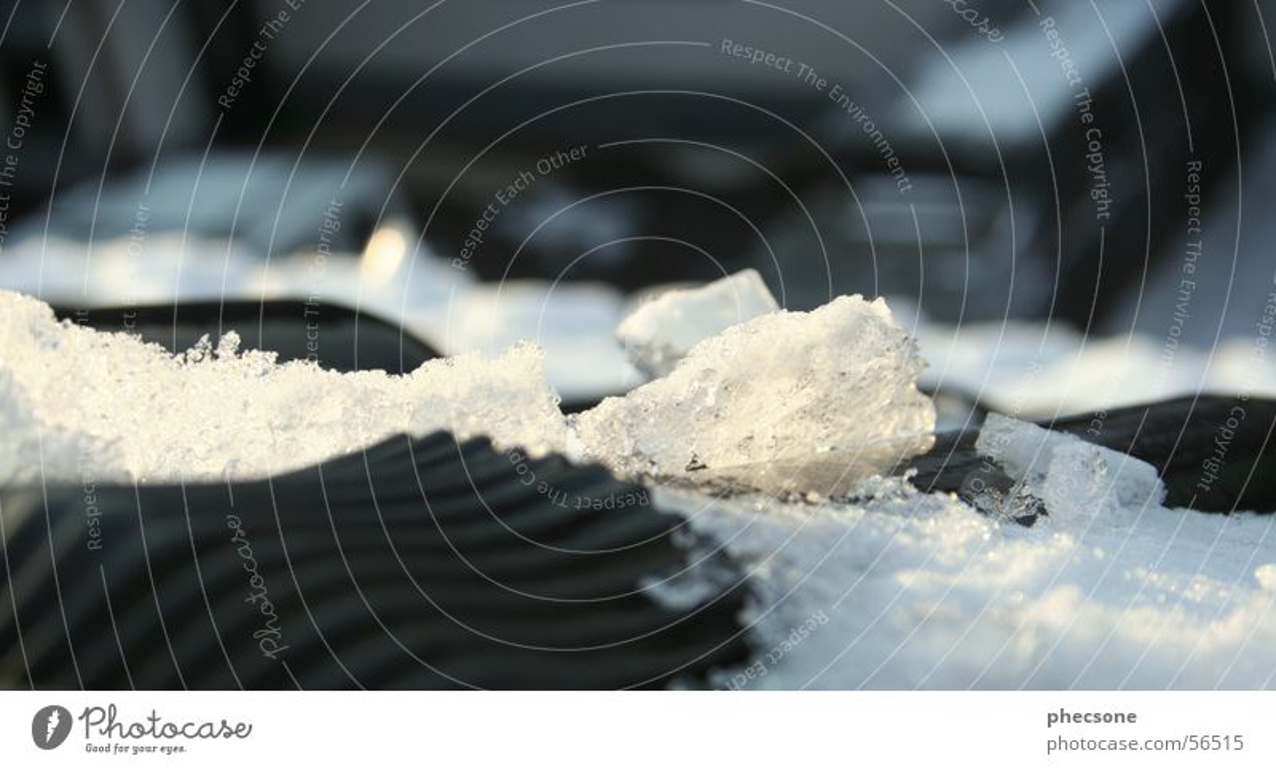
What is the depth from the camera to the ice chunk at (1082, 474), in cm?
70.5
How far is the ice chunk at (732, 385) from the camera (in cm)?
70.8
